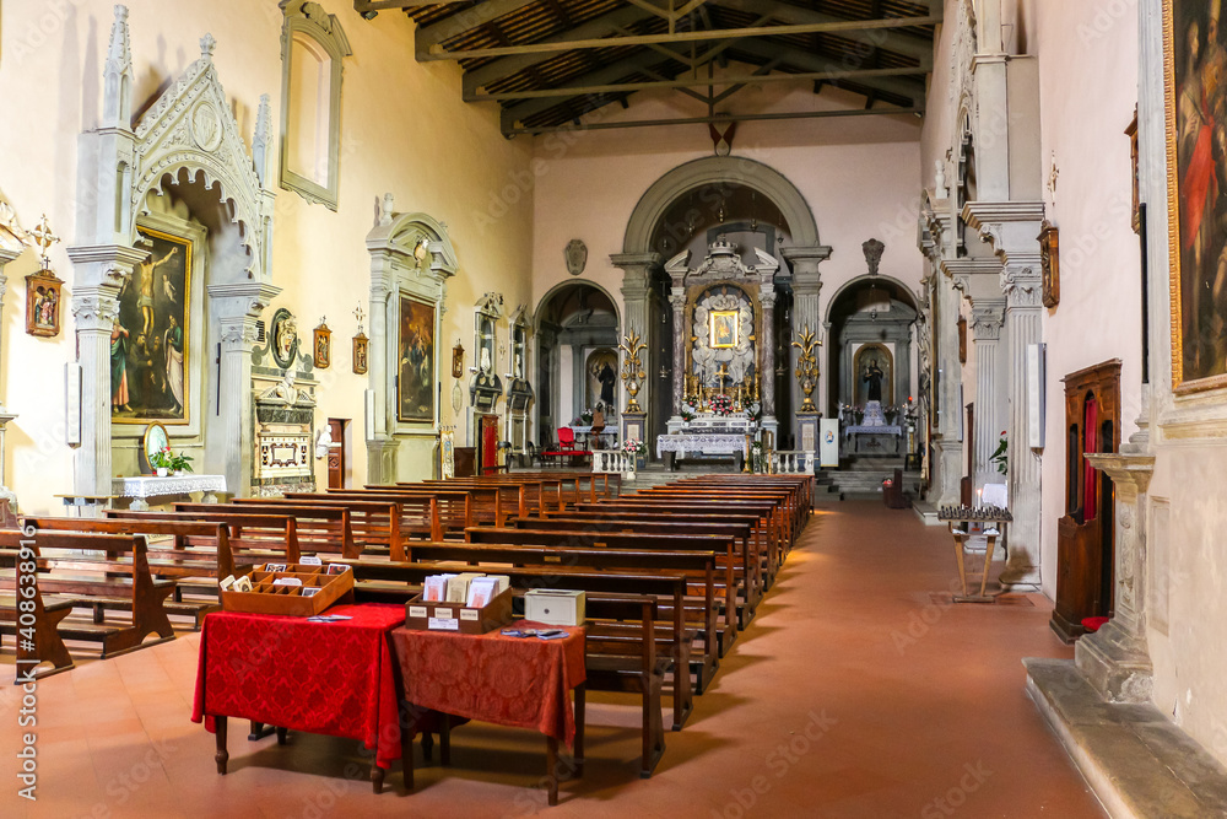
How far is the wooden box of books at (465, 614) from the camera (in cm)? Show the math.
Endpoints: (404, 618), (511, 610)
Real size: about 39.4 cm
Size in the image = sqrt((511 - 404)^2 + (618 - 610)^2) = 107 px
Focal length: about 940 px
Distance = focal length * real size / size in the image = 940 * 39.4 / 107 = 346.1 cm
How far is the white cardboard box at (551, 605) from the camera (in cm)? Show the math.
Endpoints: (524, 605), (585, 608)
Real size: about 23.0 cm
Size in the image = sqrt((585 - 524)^2 + (608 - 605)^2) = 61 px
Distance = focal length * real size / size in the image = 940 * 23.0 / 61 = 354.4 cm
